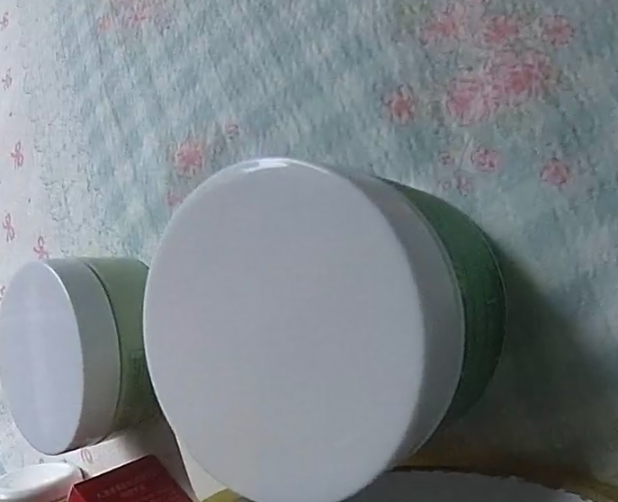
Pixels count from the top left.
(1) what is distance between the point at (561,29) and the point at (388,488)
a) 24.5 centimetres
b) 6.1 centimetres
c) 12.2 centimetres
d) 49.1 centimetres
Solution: c
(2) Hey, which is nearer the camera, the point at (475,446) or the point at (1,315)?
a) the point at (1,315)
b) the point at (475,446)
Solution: b
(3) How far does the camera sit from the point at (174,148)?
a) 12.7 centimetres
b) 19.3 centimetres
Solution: b
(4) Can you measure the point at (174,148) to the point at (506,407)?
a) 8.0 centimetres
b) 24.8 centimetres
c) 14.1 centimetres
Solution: c
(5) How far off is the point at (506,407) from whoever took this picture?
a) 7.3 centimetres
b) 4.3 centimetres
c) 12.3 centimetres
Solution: c
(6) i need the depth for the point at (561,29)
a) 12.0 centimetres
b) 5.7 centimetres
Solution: a
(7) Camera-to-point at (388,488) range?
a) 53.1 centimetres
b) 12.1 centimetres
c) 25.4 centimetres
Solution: b
